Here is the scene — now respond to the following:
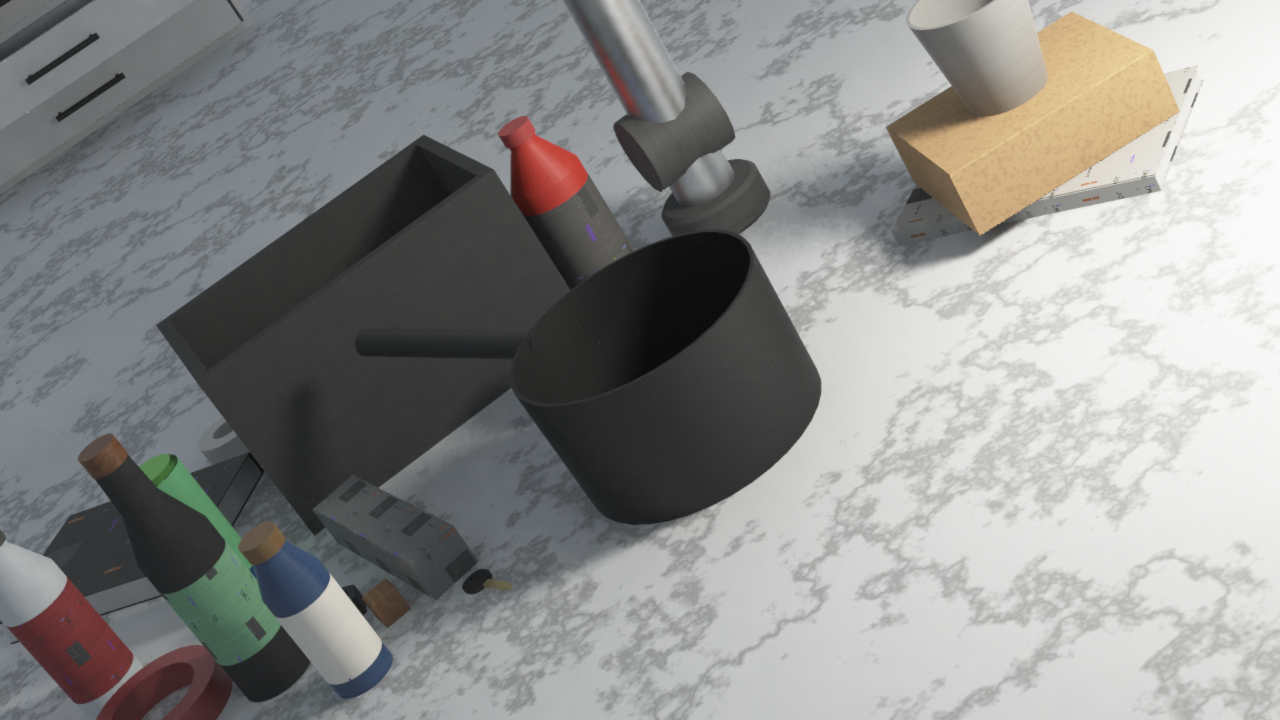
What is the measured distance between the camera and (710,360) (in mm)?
1262

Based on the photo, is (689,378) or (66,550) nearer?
(689,378)

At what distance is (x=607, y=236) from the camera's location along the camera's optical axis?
1.634m

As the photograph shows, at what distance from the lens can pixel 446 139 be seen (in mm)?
2271

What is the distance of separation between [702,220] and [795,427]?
14.11 inches

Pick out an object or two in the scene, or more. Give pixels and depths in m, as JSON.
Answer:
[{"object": "box", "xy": [396, 536], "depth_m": 1.418}]

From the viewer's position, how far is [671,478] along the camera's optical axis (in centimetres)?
129.3

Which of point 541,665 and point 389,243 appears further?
point 389,243

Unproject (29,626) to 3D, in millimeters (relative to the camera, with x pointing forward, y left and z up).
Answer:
(1471, 481, -210)

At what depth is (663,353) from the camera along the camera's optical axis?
1.462 meters

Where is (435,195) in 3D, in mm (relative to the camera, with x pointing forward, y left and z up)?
(1746, 191, 154)

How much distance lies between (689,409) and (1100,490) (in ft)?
0.960

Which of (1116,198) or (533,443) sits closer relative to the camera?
(1116,198)

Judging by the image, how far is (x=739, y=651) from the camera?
1.155 meters

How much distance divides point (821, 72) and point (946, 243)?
0.451m

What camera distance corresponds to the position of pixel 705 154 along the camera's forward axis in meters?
1.623

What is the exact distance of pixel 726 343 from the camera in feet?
4.156

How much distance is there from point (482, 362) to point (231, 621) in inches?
13.58
